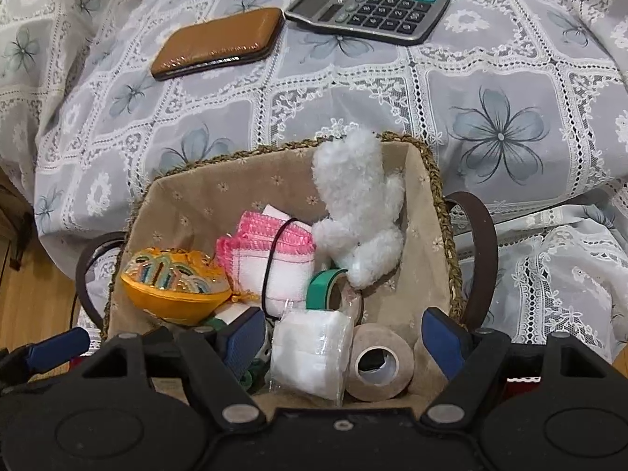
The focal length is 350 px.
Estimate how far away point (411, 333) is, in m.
0.22
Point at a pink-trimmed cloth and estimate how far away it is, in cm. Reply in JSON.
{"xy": [241, 254], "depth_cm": 25.0}
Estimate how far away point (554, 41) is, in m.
0.23
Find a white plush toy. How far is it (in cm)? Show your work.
Position in the image: (361, 237)
Endpoints: (357, 288), (358, 128)
Size in the image = sqrt((358 - 357)^2 + (288 - 128)^2) = 160 px
Real size ≈ 11.0 cm
Depth = focal length * real size / size in the image = 350 * 11.0 / 160 = 24.1 cm
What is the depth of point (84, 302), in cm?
19.6
